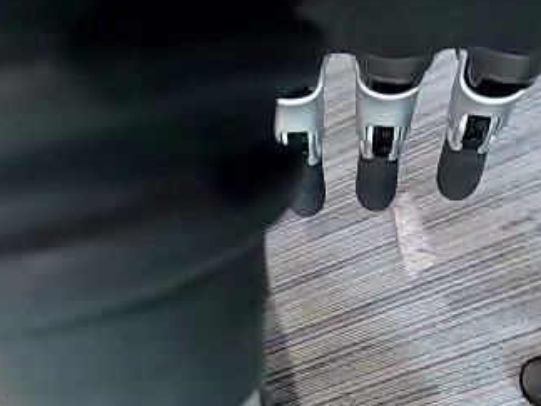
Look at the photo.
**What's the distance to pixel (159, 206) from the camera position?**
54 millimeters.

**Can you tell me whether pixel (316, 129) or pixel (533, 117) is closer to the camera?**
Pixel (316, 129) is the nearer one.

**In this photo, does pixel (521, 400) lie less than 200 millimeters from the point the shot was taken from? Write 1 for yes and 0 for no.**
0

